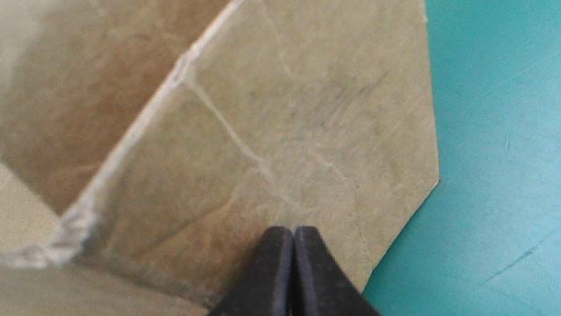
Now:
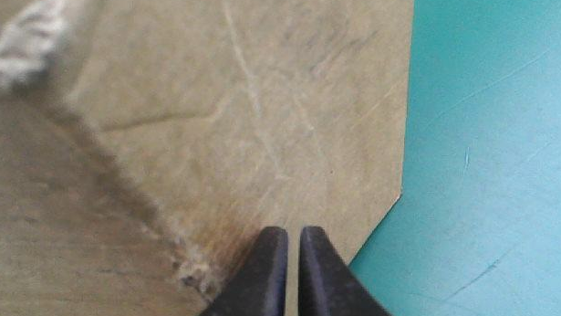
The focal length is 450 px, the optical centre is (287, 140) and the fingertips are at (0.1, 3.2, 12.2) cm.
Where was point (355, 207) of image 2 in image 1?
[388, 205]
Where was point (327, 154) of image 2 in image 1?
[351, 176]
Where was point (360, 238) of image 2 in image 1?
[397, 227]
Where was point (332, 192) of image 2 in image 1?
[361, 201]
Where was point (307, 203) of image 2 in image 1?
[335, 219]
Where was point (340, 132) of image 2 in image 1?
[362, 155]
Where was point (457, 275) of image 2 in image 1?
[493, 260]
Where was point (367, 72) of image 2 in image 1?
[383, 103]
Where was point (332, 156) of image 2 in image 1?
[356, 175]
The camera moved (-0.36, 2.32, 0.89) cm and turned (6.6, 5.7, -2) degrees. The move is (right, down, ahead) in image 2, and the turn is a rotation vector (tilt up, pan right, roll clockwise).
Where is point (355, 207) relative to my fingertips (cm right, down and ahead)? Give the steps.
Same point in image 1: (388, 205)
Lens distortion: small
Without the rotation = (388, 205) rotated by (-6.6, -5.7, 2) degrees = (340, 260)
Parallax in y = 260 - 207 = 53 px
Pixels from centre = 260 - 140 = 120 px
Depth = (focal length * move down - pixels from centre * move ahead) / parallax = (450 * 2.32 - 120 * 0.89) / 53 = (1044 - 106.8) / 53 = 937.2 / 53 = 17.7 cm
Right of the camera = (x - centre x) * depth / focal length = (355 - 287) * 17.7 / 450 = 2.7 cm
Down from the camera = (y - centre y) * depth / focal length = (207 - 140) * 17.7 / 450 = 2.6 cm
Offset = (right, down, depth) - fingertips = (2.7, 2.6, 17.7) - (0.1, 3.2, 12.2) = (2.6, -0.6, 5.5) cm
Between the fingers? no
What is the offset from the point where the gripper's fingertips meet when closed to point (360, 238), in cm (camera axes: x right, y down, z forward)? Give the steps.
Same point in image 1: (397, 227)
Lens distortion: small
Without the rotation = (397, 227) rotated by (-6.6, -5.7, 2) degrees = (349, 283)
Parallax in y = 283 - 238 = 45 px
Pixels from centre = 283 - 140 = 143 px
Depth = (focal length * move down - pixels from centre * move ahead) / parallax = (450 * 2.32 - 143 * 0.89) / 45 = (1044 - 127.27) / 45 = 916.73 / 45 = 20.4 cm
Right of the camera = (x - centre x) * depth / focal length = (360 - 287) * 20.4 / 450 = 3.3 cm
Down from the camera = (y - centre y) * depth / focal length = (238 - 140) * 20.4 / 450 = 4.4 cm
Offset = (right, down, depth) - fingertips = (3.3, 4.4, 20.4) - (0.1, 3.2, 12.2) = (3.2, 1.2, 8.2) cm
Between the fingers? no
